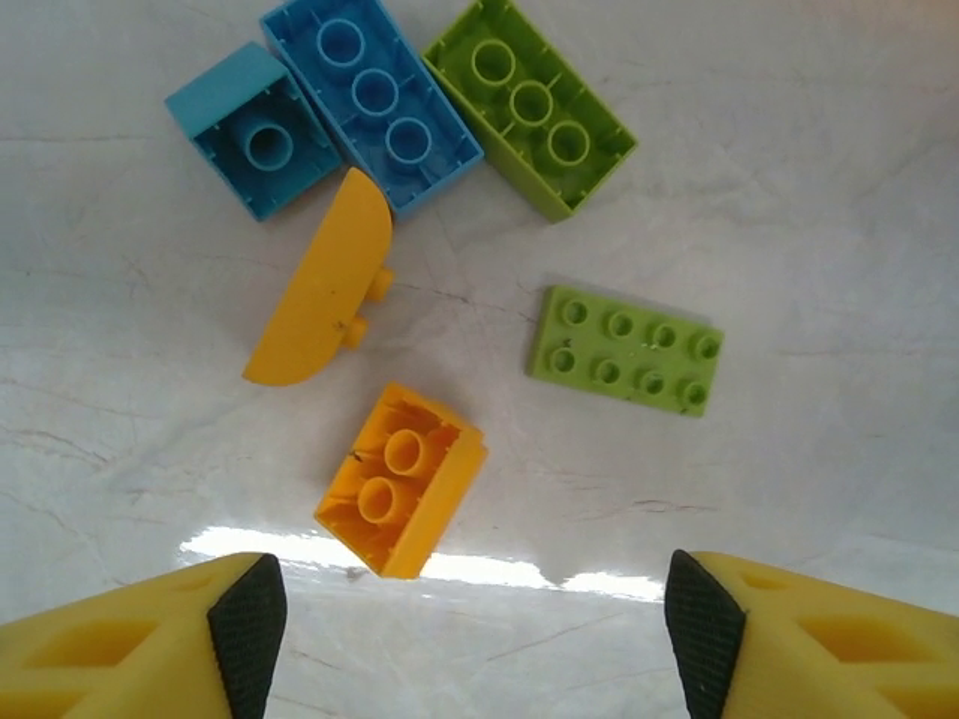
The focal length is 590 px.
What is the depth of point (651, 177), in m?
0.203
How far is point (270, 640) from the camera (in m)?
0.089
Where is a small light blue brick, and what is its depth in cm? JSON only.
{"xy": [252, 131], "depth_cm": 15.7}
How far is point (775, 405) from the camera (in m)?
0.218
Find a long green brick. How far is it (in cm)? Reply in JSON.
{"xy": [528, 105], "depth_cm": 17.9}
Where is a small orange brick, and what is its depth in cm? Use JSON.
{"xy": [402, 480], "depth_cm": 17.3}
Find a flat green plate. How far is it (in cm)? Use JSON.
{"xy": [625, 349], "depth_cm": 19.6}
